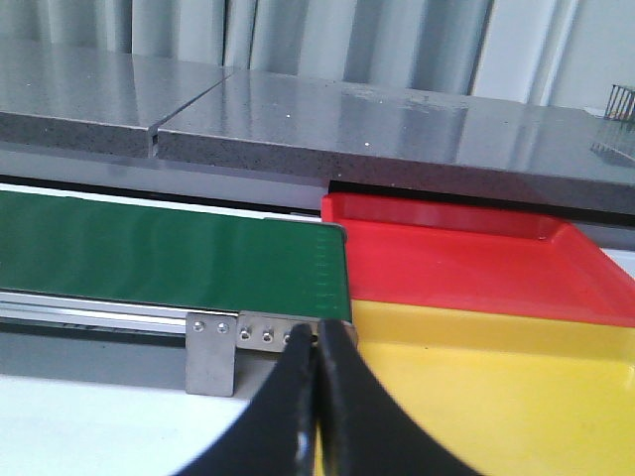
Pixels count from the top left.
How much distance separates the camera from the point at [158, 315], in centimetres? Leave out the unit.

32.2

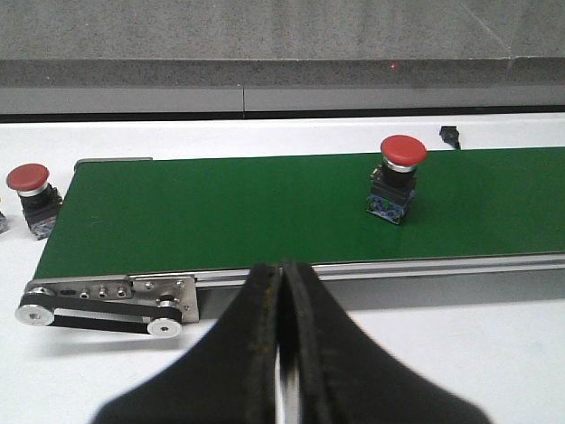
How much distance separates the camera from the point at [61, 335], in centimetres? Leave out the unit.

39.9

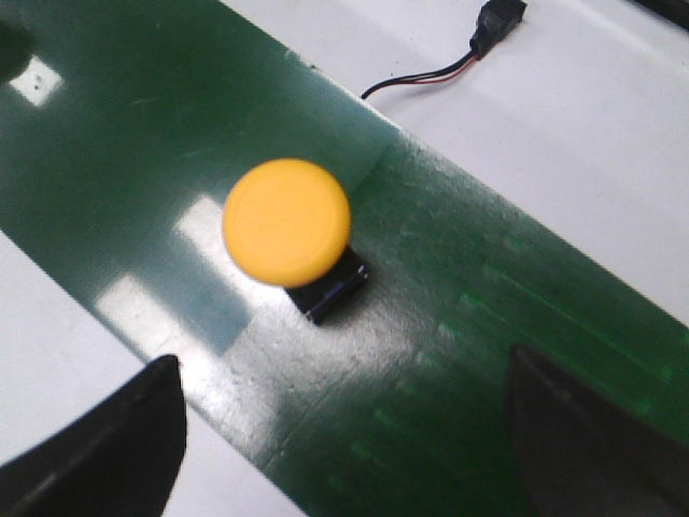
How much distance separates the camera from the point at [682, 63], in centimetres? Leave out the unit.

31.2

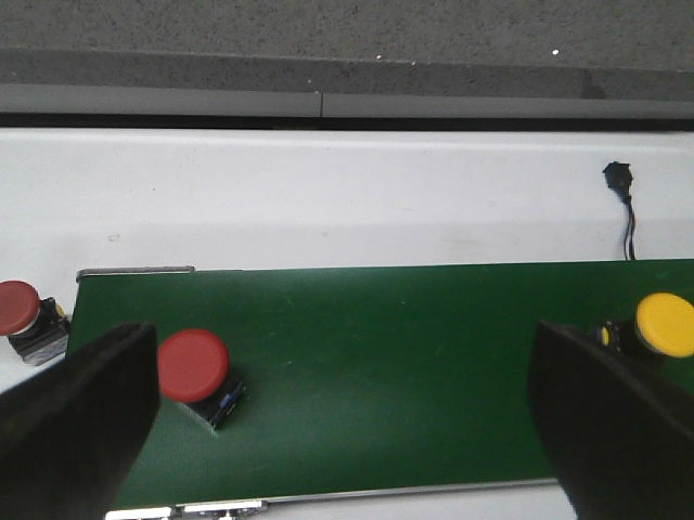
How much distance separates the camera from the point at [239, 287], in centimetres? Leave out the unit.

36.9

